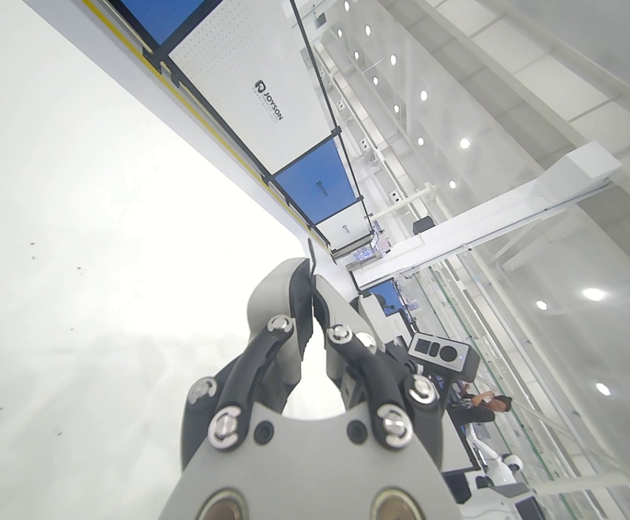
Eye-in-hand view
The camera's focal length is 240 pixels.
(1) Which is nearer to the camera, would you say: point [106, 508] or point [120, 373]? Return JSON.
Solution: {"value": "point [106, 508]"}
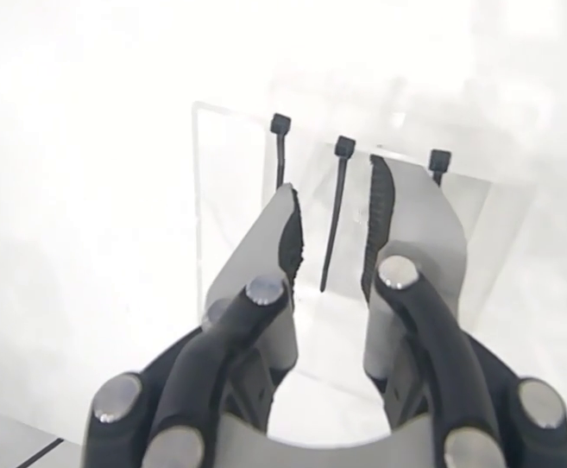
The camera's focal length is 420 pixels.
(2) Which is nearer to the camera, would you say: point [529, 41] or point [333, 267]? Return JSON.
Solution: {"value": "point [529, 41]"}
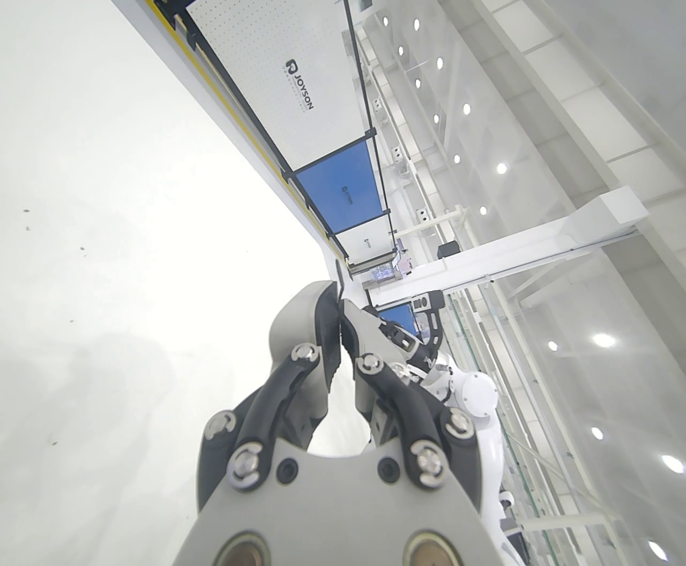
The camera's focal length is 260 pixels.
(3) Which is nearer to the camera, would you say: point [470, 148] or point [586, 146]? Return JSON.
Solution: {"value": "point [586, 146]"}
